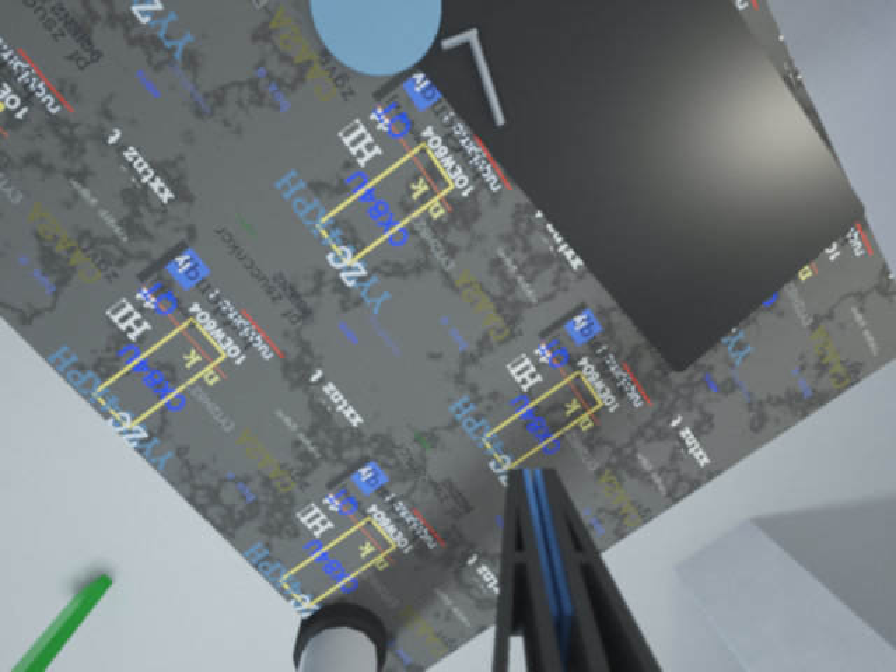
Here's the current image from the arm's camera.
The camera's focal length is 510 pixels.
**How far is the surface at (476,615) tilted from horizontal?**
0 deg

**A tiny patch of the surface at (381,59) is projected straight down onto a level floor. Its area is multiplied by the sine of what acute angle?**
90 deg

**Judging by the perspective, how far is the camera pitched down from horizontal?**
75 deg

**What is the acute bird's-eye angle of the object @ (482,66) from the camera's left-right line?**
69 deg

